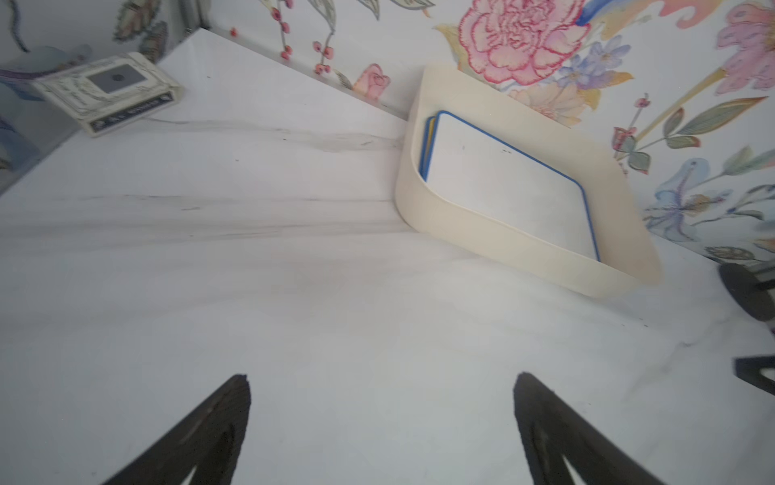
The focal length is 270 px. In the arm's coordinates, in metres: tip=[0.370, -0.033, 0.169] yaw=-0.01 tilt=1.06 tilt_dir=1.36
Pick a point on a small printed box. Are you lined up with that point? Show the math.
Small printed box: at (111, 91)
Going straight down, the gripper lands at: (321, 406)
Gap right in the image ≈ -0.244 m
Gap up in the image ≈ 0.255 m
Image right, in the arm's axes = (cos(yaw), sin(yaw)) = (cos(-0.01), sin(-0.01)) = (1.000, -0.010)
Image up, in the arm's axes = (-sin(yaw), cos(yaw)) = (0.010, 1.000)
Move = gap right × image right + gap up × image up = -0.244 × (1.000, -0.010) + 0.255 × (0.010, 1.000) = (-0.241, 0.257) m
New position = tip + move = (0.370, -0.033) + (-0.241, 0.257) = (0.129, 0.224) m
Length of the move = √((-0.241)² + 0.257²) = 0.352 m
Lined up (within 0.02 m)? 0.352 ≥ 0.02, so no
